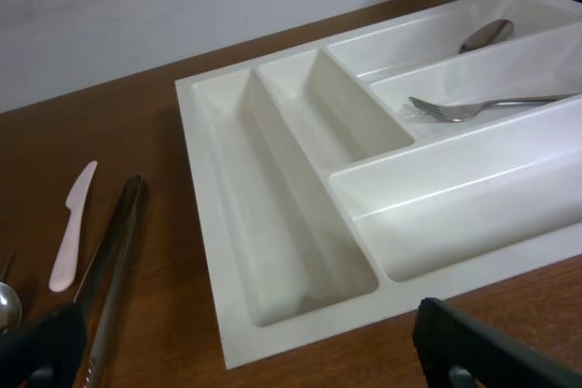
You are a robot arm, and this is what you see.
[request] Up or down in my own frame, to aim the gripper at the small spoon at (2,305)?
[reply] down
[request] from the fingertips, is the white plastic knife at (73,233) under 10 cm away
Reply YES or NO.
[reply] NO
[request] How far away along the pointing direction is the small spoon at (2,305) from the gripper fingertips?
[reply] 12.6 cm
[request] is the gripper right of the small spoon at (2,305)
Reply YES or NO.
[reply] YES
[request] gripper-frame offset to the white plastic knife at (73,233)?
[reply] 16.7 cm to the left, 10.3 cm down and 20.5 cm forward
